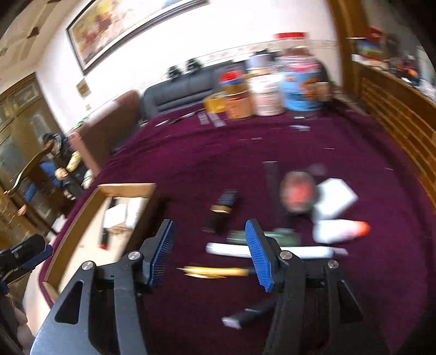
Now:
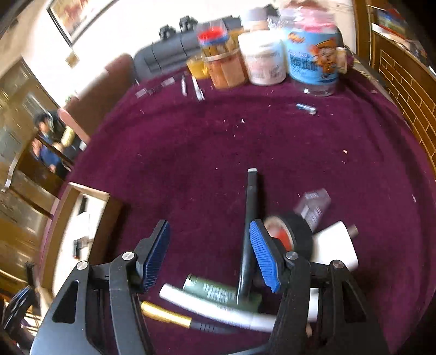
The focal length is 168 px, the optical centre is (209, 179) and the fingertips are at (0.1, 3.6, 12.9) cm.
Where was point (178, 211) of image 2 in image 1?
[214, 199]
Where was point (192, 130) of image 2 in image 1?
[217, 147]
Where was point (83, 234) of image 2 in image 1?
[118, 222]
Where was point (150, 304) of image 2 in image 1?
[194, 266]
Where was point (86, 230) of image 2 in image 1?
[123, 217]
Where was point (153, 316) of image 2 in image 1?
[199, 274]
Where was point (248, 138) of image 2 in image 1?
[262, 148]
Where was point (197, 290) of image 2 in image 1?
[240, 241]
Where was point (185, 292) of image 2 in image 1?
[230, 244]
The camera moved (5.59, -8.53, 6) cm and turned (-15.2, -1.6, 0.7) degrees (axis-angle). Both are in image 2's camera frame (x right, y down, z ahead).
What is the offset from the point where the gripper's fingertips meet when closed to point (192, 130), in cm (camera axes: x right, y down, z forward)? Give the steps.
Same point in image 1: (217, 147)
Lens distortion: small
Without the rotation = (217, 147) rotated by (15.2, 1.6, -0.7) degrees = (222, 97)
Parallax in y = 97 - 130 = -33 px
Pixels from centre = 97 - 179 = -82 px
Depth = (focal length · move down - pixels from centre · move ahead) / parallax = (168 · (-8.53) - (-82) · 6) / (-33) = (-1433.04 - (-492)) / (-33) = -941.04 / (-33) = 28.5 cm
Right of the camera ≈ -3.0 cm
Down from the camera ≈ -8.5 cm
Offset = (right, down, depth) - fingertips = (-3.0, -8.5, 28.5) - (0.1, 3.6, 12.9) = (-3.1, -12.1, 15.6) cm
Is that point where the fingertips would close? no
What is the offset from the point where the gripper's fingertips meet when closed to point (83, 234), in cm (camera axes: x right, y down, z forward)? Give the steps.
Same point in image 1: (118, 222)
Lens distortion: too large to triangulate
Estimated depth ≈ 22.0 cm
Right of the camera ≈ -21.8 cm
Down from the camera ≈ 9.7 cm
Offset = (right, down, depth) - fingertips = (-21.8, 9.7, 22.0) - (0.1, 3.6, 12.9) = (-21.9, 6.1, 9.1) cm
Is that point where the fingertips would close? no
